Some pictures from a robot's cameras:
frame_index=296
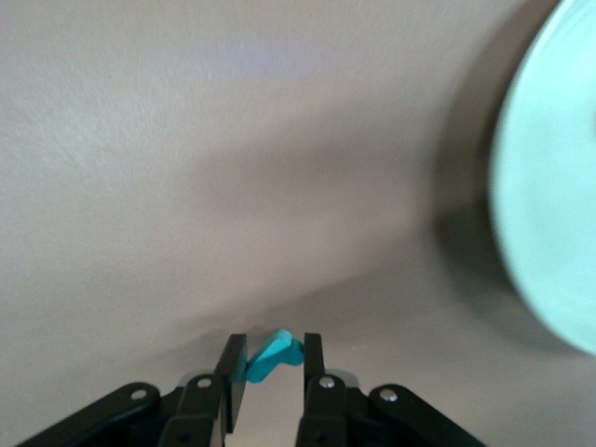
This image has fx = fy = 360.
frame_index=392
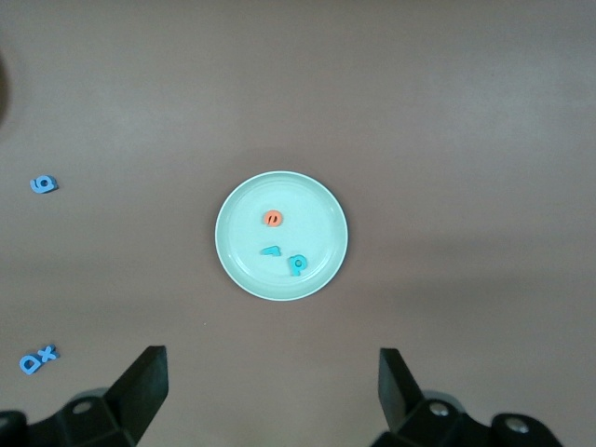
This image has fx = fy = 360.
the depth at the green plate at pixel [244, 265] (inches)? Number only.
22.3

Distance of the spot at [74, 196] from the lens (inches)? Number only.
21.9

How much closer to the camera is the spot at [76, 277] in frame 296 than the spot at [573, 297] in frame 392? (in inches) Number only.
16.4

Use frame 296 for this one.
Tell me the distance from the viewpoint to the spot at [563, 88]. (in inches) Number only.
6.3

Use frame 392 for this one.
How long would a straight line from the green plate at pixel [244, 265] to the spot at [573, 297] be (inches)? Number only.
21.2

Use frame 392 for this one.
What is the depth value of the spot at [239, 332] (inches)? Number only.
23.3

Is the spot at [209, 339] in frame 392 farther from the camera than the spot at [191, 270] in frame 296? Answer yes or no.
Yes

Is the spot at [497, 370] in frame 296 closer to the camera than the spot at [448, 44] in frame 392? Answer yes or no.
Yes

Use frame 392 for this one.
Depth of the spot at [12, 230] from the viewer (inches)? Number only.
22.3

